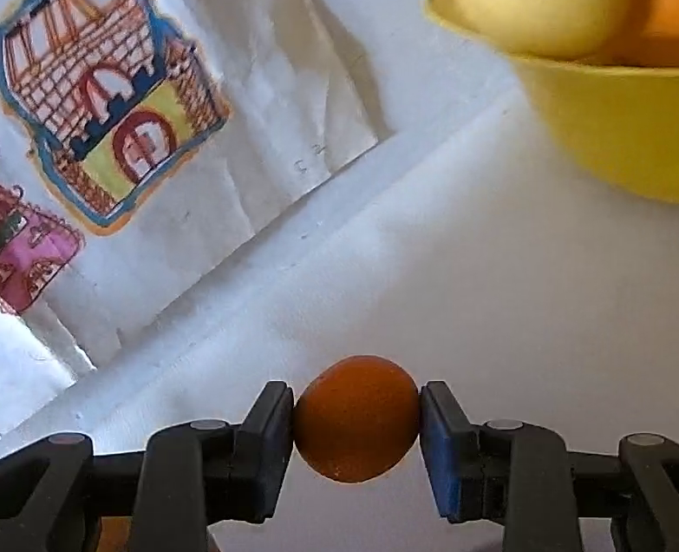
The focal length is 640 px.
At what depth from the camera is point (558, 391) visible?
0.222 m

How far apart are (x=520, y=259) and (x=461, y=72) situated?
116 mm

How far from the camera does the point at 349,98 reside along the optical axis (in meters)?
0.303

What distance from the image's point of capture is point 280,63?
0.275 metres

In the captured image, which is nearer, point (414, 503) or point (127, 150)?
point (414, 503)

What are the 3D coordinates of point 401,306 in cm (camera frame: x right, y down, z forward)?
(2.7, 1.3, 28.2)

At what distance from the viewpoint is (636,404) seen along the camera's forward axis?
8.03 inches

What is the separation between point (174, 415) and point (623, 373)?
198 mm

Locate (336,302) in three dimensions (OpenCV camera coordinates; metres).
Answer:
(-0.002, 0.012, 0.299)

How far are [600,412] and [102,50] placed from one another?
9.08 inches

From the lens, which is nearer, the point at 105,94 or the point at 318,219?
the point at 105,94

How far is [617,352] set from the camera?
0.220 meters

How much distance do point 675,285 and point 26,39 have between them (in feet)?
0.873

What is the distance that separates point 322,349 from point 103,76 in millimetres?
148

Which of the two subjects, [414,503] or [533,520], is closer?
[533,520]

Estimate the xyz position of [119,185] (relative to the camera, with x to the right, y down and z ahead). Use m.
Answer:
(-0.093, -0.037, 0.262)

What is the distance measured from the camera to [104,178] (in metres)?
0.258

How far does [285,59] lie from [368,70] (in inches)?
1.89

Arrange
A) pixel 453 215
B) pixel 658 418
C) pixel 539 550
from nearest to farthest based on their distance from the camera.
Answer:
1. pixel 539 550
2. pixel 658 418
3. pixel 453 215

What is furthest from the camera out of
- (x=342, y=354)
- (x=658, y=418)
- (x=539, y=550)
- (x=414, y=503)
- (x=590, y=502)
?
(x=342, y=354)

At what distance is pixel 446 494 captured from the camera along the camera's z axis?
0.106 meters

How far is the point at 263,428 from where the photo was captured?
0.366ft

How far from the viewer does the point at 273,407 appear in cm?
12.4
